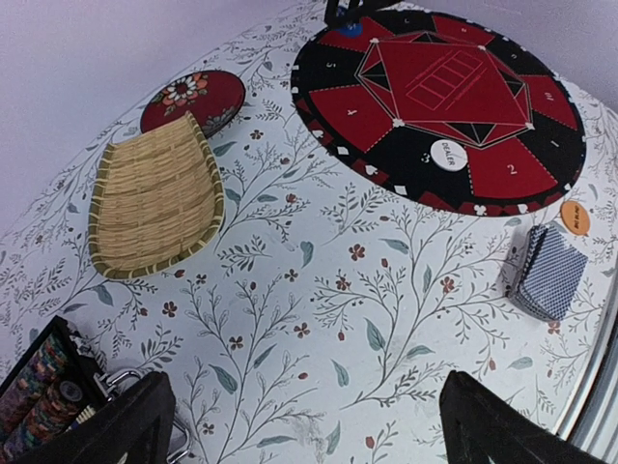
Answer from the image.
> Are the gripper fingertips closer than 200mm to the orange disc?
no
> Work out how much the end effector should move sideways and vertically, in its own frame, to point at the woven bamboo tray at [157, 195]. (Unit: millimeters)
177mm left, 35mm down
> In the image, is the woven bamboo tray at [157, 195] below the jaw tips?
no
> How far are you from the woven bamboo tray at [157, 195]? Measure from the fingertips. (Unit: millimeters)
333mm
